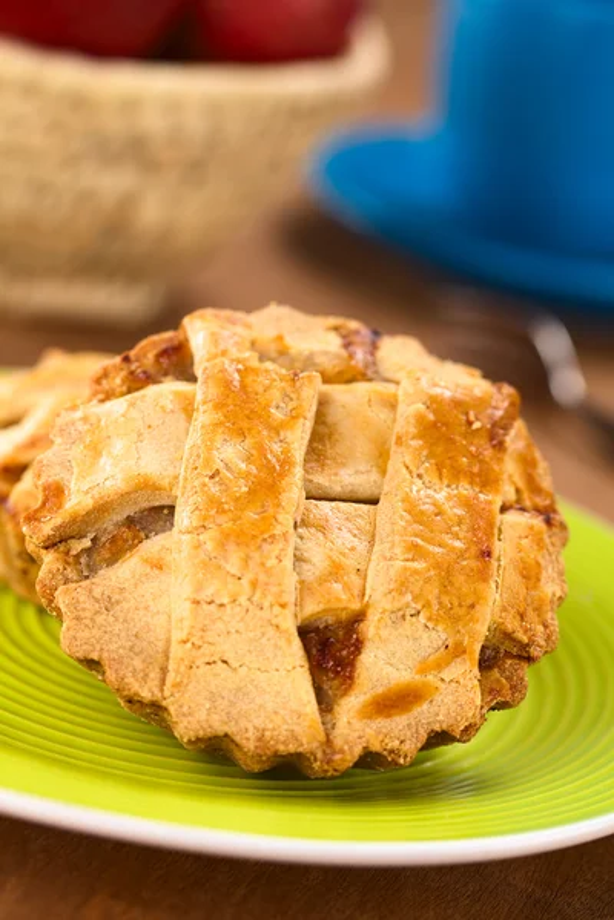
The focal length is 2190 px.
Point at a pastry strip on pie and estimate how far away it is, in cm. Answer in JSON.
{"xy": [243, 565], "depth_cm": 36.7}
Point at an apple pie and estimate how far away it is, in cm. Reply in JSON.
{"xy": [301, 540], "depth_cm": 37.7}
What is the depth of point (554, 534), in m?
0.413
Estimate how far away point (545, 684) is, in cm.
43.2
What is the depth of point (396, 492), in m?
0.386
